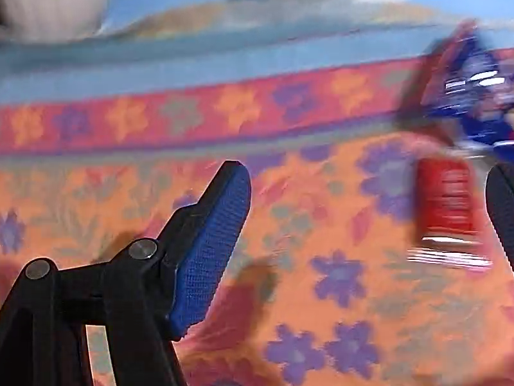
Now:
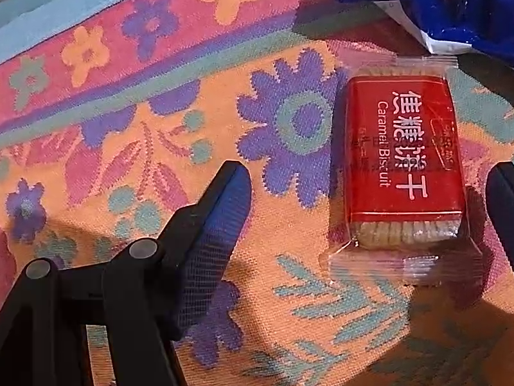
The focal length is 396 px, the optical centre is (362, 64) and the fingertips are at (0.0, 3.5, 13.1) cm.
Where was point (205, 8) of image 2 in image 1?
[336, 98]
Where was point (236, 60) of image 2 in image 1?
[356, 135]
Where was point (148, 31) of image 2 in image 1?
[292, 105]
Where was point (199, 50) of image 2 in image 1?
[331, 125]
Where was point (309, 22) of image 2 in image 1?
[399, 121]
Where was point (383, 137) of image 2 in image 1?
[440, 191]
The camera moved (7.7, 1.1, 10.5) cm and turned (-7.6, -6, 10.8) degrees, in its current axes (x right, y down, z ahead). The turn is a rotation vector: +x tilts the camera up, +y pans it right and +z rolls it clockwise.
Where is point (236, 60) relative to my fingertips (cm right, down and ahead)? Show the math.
In image 1: (356, 135)
Lens distortion: small
Corrected for the turn = (356, 135) rotated by (7.6, 6, -10.8) degrees = (406, 78)
Disparity in x = 406 - 236 = 170 px
Pixels from centre = 406 - 362 = 44 px
Depth = (focal length · move right - pixels from centre · move ahead) / disparity = (396 · 7.7 - 44 · 10.5) / 170 = (3049.2 - 462) / 170 = 2587.2 / 170 = 15.2 cm
Right of the camera ≈ -5.0 cm
Down from the camera ≈ -0.2 cm
Offset = (right, down, depth) - fingertips = (-5.0, -0.2, 15.2) - (0.0, 3.5, 13.1) = (-5.0, -3.7, 2.1) cm
Between the fingers? no
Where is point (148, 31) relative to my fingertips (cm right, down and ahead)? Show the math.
In image 1: (292, 105)
Lens distortion: too large to triangulate
Depth by eye ≈ 15.2 cm
Right of the camera ≈ -9.2 cm
Down from the camera ≈ -1.4 cm
Offset = (right, down, depth) - fingertips = (-9.2, -1.4, 15.2) - (0.0, 3.5, 13.1) = (-9.2, -4.9, 2.1) cm
Between the fingers? no
